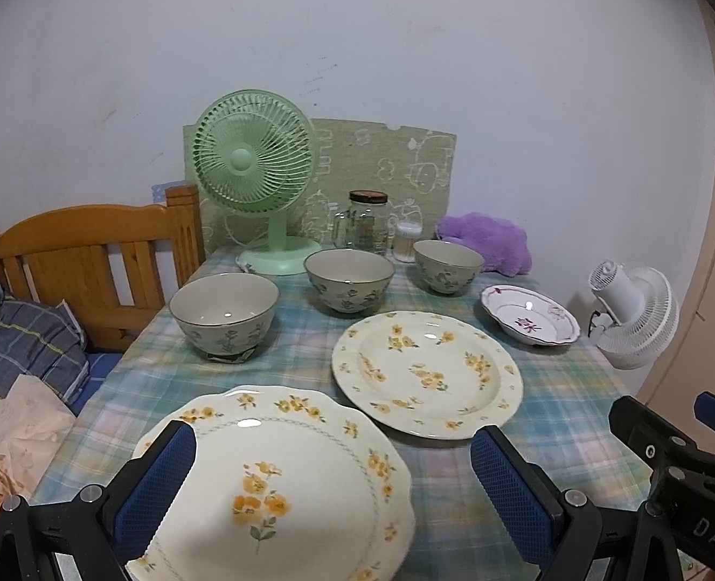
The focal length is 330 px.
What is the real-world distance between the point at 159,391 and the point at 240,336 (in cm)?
11.2

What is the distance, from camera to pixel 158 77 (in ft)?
1.758

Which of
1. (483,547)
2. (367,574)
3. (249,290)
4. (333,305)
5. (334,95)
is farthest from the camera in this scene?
(334,95)

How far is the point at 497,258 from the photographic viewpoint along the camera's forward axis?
0.666m

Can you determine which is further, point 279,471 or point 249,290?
point 249,290

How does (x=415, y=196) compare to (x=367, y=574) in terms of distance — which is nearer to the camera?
(x=367, y=574)

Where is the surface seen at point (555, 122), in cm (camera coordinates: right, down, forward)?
(47.9, -41.6, 61.8)

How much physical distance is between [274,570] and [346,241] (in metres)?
0.535

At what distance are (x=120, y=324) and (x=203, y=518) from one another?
33.08 inches

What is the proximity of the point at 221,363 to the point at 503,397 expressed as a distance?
309 mm

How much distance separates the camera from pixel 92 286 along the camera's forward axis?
28.46 inches

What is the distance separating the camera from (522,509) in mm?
67

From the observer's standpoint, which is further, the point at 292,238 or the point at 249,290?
the point at 292,238

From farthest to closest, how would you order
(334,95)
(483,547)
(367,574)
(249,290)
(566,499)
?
(334,95)
(249,290)
(483,547)
(367,574)
(566,499)

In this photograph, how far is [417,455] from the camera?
26.4cm

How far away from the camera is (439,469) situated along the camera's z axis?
25.2 cm

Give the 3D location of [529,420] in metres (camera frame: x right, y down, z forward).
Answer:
(0.191, 0.135, 0.306)

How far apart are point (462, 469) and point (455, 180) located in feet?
1.999

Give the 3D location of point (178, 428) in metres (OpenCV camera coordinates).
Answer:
(-0.057, 0.043, 0.087)

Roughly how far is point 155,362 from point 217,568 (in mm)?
260

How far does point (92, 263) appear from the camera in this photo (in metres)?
0.693

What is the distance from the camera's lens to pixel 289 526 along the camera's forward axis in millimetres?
187

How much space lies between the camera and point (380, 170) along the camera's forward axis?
681mm
